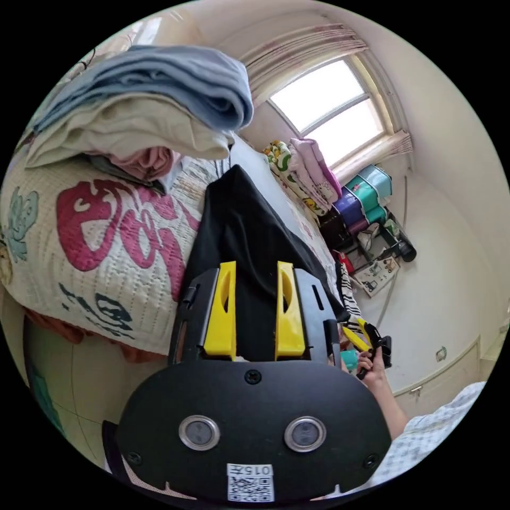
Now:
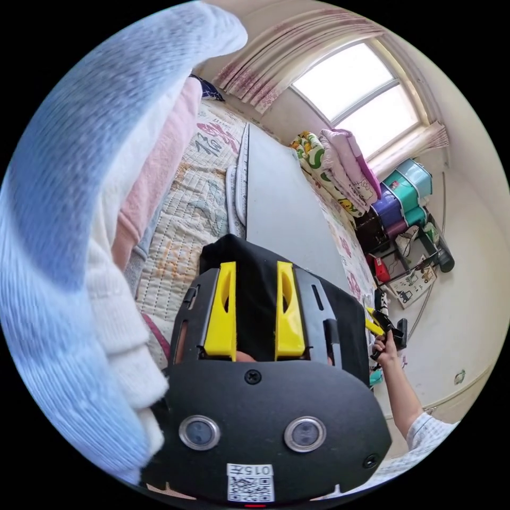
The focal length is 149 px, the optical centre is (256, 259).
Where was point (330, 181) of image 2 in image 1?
[295, 182]
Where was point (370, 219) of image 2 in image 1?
[333, 217]
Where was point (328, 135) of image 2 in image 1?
[295, 143]
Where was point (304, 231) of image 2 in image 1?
[269, 202]
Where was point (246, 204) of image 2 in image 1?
hidden
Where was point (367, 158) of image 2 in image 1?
[332, 165]
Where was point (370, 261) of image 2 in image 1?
[334, 255]
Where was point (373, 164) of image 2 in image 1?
[337, 170]
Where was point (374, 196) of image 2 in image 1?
[334, 195]
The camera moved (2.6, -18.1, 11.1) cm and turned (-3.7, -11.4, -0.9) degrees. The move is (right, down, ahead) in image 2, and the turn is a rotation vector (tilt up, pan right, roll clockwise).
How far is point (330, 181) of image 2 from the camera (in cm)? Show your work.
Same point in image 1: (295, 182)
Lens distortion: too large to triangulate
Depth ≈ 109.5 cm
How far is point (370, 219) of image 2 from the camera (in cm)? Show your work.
Same point in image 1: (333, 217)
Lens distortion: too large to triangulate
Depth ≈ 146.4 cm
